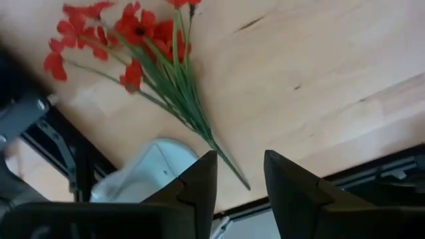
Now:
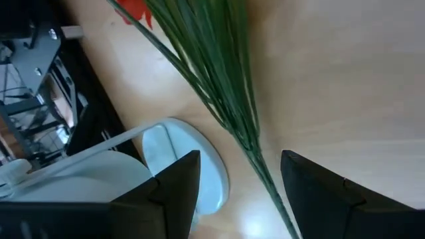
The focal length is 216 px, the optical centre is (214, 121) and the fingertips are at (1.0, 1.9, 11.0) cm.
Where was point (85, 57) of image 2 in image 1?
[62, 116]
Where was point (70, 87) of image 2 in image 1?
[57, 141]
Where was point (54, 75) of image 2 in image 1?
[26, 137]
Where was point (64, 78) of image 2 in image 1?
[49, 135]
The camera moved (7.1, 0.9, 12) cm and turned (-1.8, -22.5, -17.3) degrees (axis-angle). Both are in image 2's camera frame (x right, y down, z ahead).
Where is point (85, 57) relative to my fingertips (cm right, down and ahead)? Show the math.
Same point in image 1: (62, 116)
Lens distortion: small
With the camera's turn undone = (62, 116) rotated by (1.8, 22.5, 17.3) degrees = (172, 84)
Shift in x = 172 - 85 = 87 px
Pixels from centre = 172 - 214 = -42 px
Depth = (focal length * move right - pixels from centre * move ahead) / shift = (216 * 7.1 - (-42) * 12) / 87 = (1533.6 - (-504)) / 87 = 2037.6 / 87 = 23.4 cm
Right of the camera ≈ -14.2 cm
Down from the camera ≈ -7.0 cm
Offset = (right, down, depth) - fingertips = (-14.2, -7.0, 23.4) - (1.0, 1.9, 11.0) = (-15.2, -8.9, 12.4) cm
Between the fingers? no
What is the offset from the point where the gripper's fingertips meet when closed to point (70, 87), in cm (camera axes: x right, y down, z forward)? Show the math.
Same point in image 1: (57, 141)
Lens distortion: small
With the camera's turn undone = (57, 141) rotated by (1.8, 22.5, 17.3) degrees = (163, 103)
Shift in x = 163 - 70 = 93 px
Pixels from centre = 163 - 214 = -51 px
Depth = (focal length * move right - pixels from centre * move ahead) / shift = (216 * 7.1 - (-51) * 12) / 93 = (1533.6 - (-612)) / 93 = 2145.6 / 93 = 23.1 cm
Right of the camera ≈ -15.6 cm
Down from the camera ≈ -3.7 cm
Offset = (right, down, depth) - fingertips = (-15.6, -3.7, 23.1) - (1.0, 1.9, 11.0) = (-16.6, -5.6, 12.1) cm
Between the fingers? no
